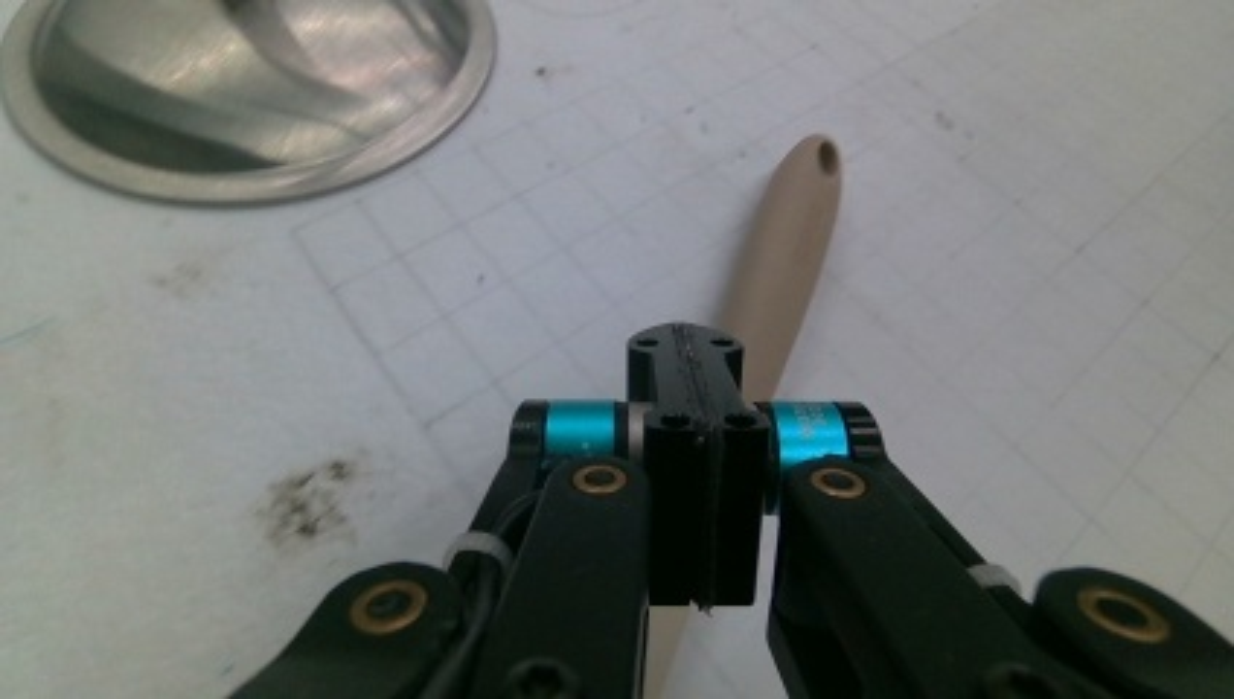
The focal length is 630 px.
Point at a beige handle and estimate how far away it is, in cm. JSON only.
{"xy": [778, 269], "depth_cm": 17.2}
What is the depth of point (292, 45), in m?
0.197
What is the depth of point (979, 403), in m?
0.170
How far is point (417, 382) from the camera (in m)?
0.155
